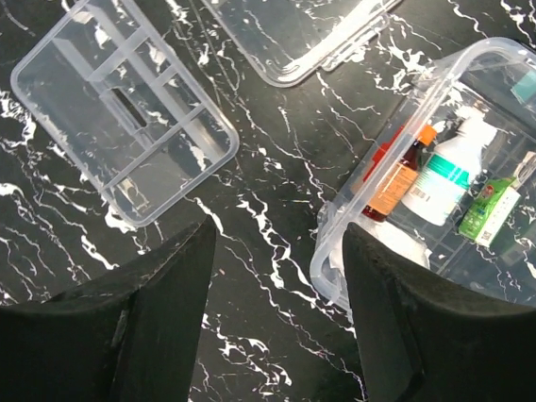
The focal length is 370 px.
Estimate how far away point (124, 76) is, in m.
0.383
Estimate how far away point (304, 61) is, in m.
0.360
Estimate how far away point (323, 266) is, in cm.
27.6
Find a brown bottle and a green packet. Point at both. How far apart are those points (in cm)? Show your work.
Brown bottle: pixel (402, 175), depth ~ 33.2 cm
Green packet: pixel (486, 217), depth ~ 34.4 cm
Difference across the image ~ 9.2 cm
Depth difference = 34.4 - 33.2 = 1.2 cm
Distance = sqrt(difference across the image**2 + depth difference**2) = sqrt(9.2**2 + 1.2**2) = 9.3 cm
